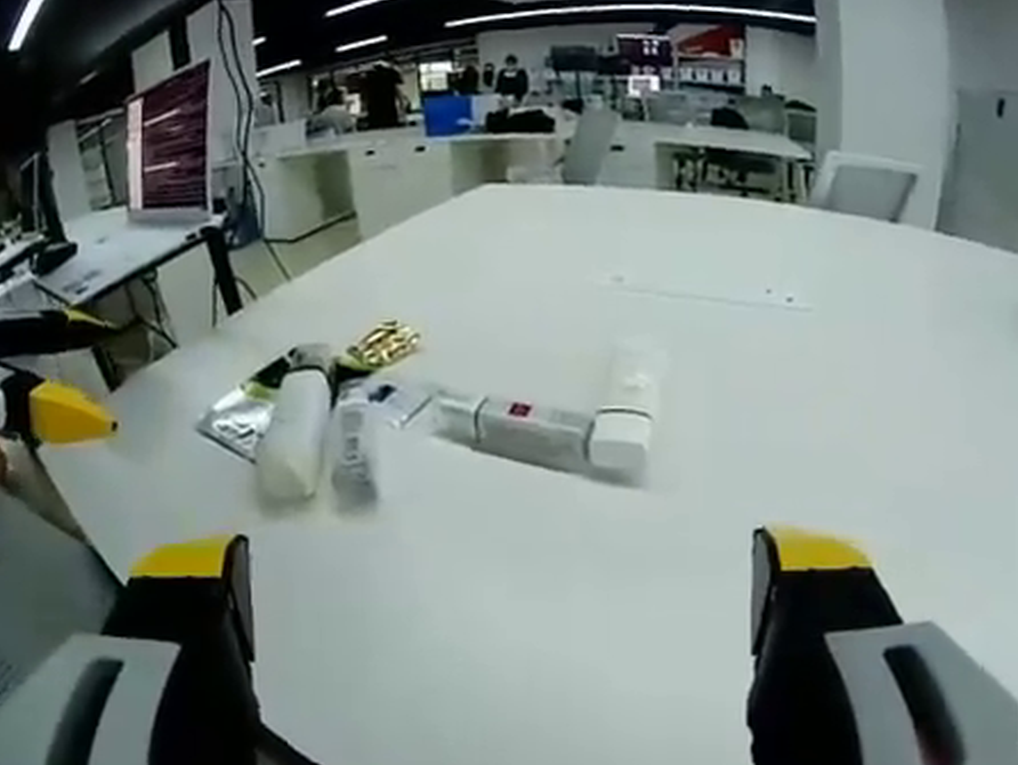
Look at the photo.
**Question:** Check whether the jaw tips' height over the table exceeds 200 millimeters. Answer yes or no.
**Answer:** No

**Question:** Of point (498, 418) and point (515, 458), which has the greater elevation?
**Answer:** It's point (498, 418).

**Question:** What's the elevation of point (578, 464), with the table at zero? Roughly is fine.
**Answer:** Its height is 0 millimeters.

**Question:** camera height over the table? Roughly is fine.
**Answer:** It's 246 millimeters up.

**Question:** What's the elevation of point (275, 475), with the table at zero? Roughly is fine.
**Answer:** Its height is 23 millimeters.

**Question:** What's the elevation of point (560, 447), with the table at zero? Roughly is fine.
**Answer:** Its height is 16 millimeters.

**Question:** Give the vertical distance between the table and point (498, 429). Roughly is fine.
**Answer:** It's 19 millimeters up.

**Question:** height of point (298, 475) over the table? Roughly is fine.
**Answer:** Its height is 20 millimeters.

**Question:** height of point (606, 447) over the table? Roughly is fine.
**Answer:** Its height is 24 millimeters.

